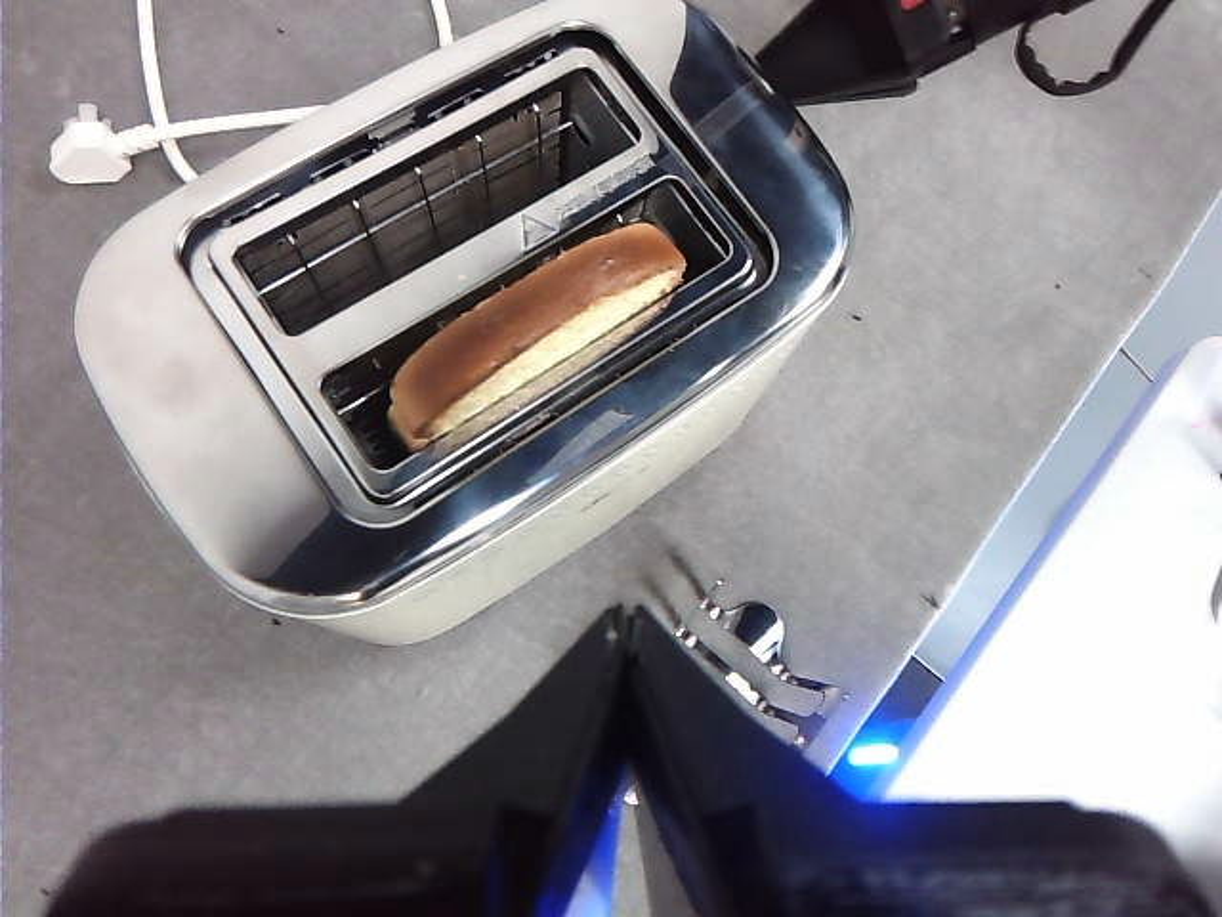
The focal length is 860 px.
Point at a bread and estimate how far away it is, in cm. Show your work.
Pixel: (541, 329)
Edges: (390, 423), (674, 247)
Apparent size = √((674 − 390)² + (423 − 247)²) = 334 px
Real size ≈ 10.6 cm
Distance = focal length × real size / apparent size = 860 × 10.6 / 334 = 27.3 cm
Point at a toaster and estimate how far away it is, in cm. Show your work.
Pixel: (252, 314)
Edges: (159, 502), (801, 116)
Apparent size = √((801 − 159)² + (502 − 116)²) = 749 px
Real size ≈ 24.8 cm
Distance = focal length × real size / apparent size = 860 × 24.8 / 749 = 28.5 cm
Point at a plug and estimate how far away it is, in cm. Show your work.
Pixel: (90, 153)
Edges: (61, 181), (112, 130)
Apparent size = √((112 − 61)² + (181 − 130)²) = 72 px
Real size ≈ 4.0 cm
Distance = focal length × real size / apparent size = 860 × 4.0 / 72 = 47.8 cm
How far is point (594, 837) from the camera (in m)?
0.097
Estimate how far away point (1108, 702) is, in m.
0.455
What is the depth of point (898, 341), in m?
0.497
